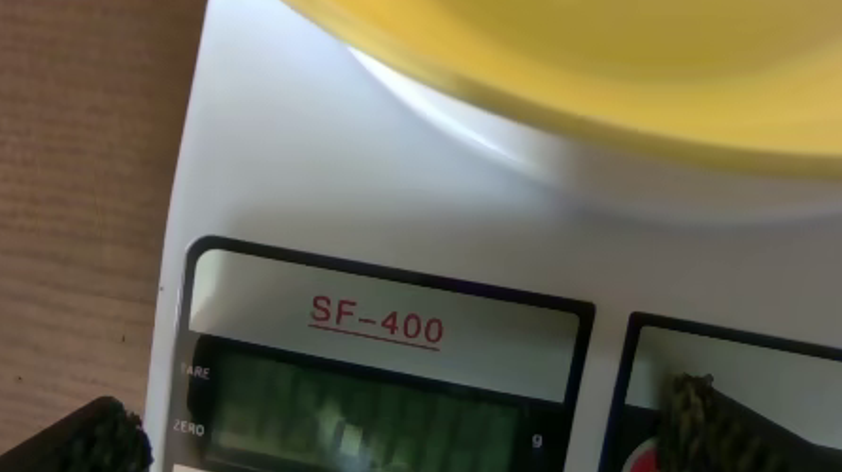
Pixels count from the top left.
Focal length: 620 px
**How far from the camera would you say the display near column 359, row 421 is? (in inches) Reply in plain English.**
The image puts the display near column 359, row 421 at a depth of 4.1 inches.

